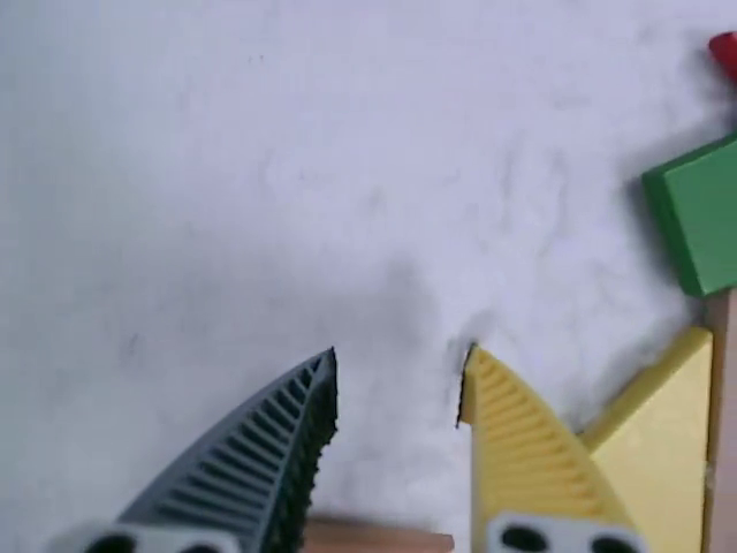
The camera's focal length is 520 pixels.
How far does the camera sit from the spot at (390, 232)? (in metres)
0.141

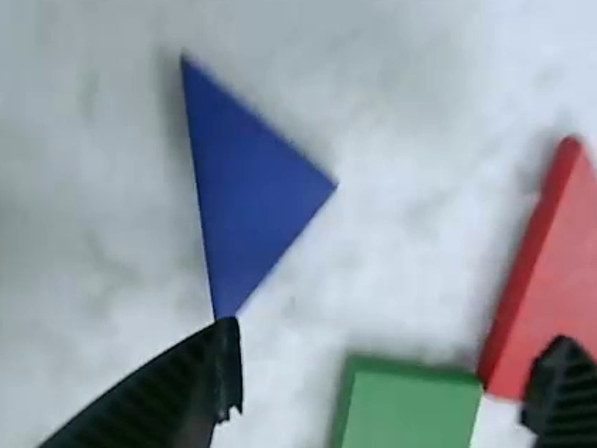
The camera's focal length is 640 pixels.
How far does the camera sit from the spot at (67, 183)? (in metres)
0.158

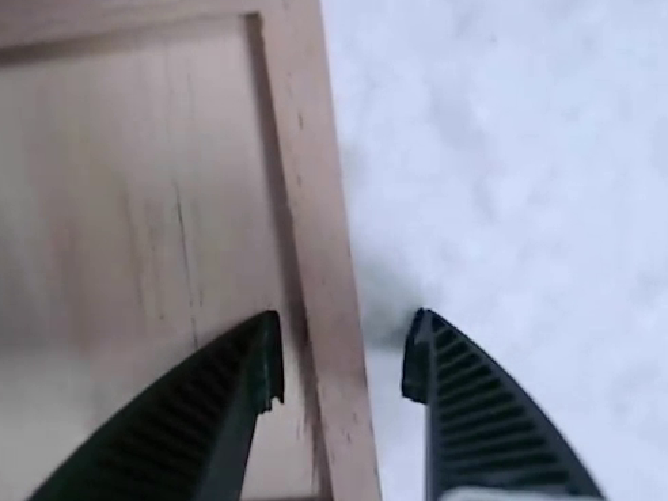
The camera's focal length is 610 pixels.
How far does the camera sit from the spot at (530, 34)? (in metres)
0.109

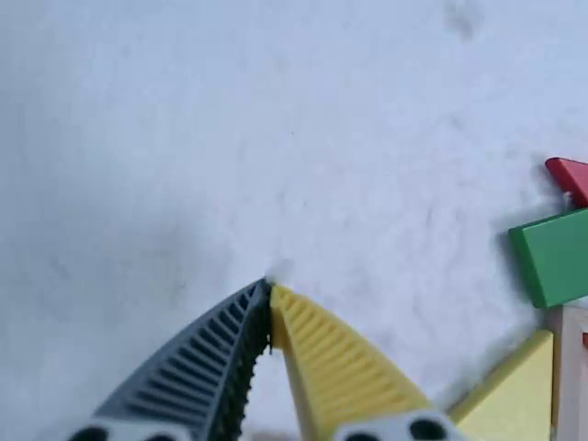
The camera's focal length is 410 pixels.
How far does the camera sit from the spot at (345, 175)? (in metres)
0.183

